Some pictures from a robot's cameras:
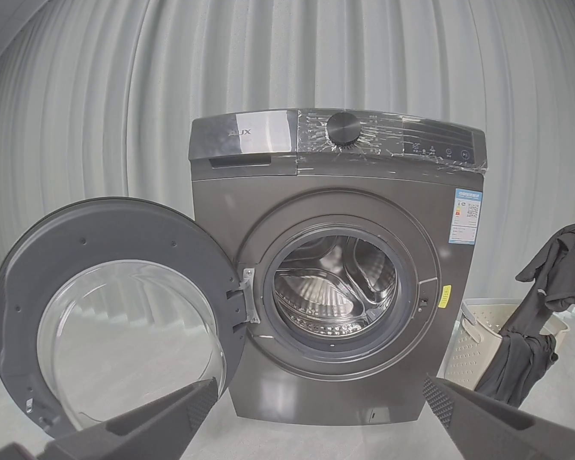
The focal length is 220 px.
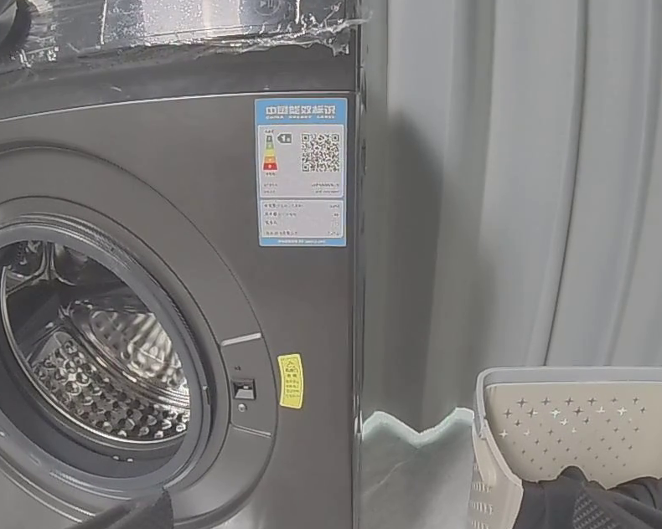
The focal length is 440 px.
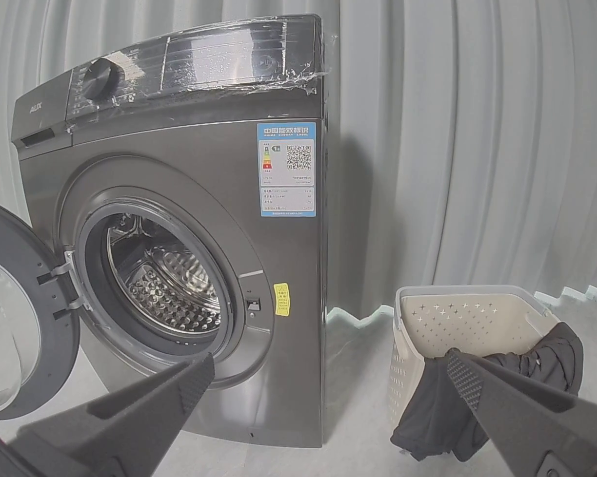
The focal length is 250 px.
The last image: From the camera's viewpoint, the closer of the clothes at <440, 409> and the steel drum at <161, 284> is the clothes.
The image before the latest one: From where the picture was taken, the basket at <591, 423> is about 61.8 centimetres away.
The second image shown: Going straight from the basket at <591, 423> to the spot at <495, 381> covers 19.8 centimetres.
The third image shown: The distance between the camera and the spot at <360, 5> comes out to 60.7 centimetres.
